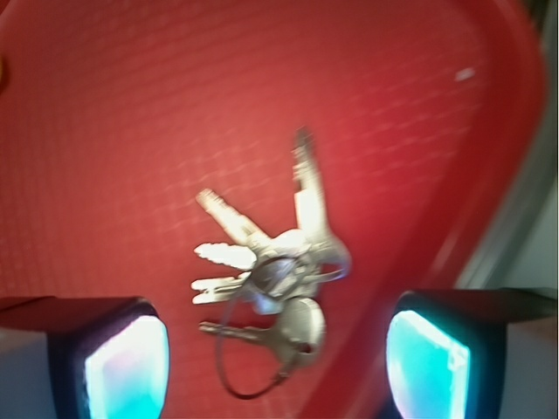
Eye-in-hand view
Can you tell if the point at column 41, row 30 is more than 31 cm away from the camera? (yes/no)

no

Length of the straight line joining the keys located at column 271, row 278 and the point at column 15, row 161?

14.5 cm

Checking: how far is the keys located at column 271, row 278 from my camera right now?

12.3 cm

